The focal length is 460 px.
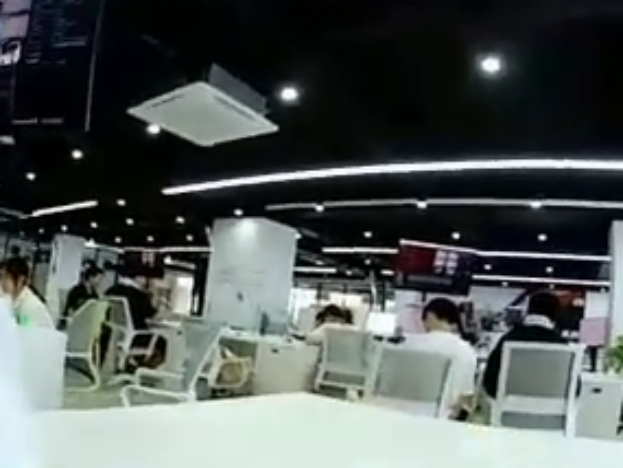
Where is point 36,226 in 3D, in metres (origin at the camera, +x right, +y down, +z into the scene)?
(-3.780, -0.198, 5.559)

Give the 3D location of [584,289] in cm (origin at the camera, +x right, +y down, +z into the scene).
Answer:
(372.9, 65.0, 545.2)

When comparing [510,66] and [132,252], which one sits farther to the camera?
[132,252]

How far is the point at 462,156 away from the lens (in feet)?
15.202

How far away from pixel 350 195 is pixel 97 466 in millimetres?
5122

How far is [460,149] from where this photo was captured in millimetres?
4529

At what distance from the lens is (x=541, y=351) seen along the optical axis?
7.070ft

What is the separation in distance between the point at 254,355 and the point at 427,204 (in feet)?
9.636

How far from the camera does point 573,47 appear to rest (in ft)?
8.768

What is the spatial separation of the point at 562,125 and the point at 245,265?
3908mm

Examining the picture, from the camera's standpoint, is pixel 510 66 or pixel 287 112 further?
pixel 287 112

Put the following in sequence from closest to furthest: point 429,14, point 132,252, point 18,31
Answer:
point 18,31 < point 429,14 < point 132,252

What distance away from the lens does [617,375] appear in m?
2.823

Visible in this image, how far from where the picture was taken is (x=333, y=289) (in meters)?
5.628

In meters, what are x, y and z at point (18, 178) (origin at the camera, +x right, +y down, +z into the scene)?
(-4.020, -0.888, 5.439)

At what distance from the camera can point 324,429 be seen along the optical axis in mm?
829

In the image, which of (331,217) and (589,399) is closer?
(589,399)

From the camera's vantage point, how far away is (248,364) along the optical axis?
3.657 m

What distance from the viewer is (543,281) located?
220.81 inches

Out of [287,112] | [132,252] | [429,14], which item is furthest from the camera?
[132,252]

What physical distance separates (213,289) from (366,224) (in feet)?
6.881

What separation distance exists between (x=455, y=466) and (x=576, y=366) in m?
1.900

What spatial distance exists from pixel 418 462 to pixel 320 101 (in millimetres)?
3760
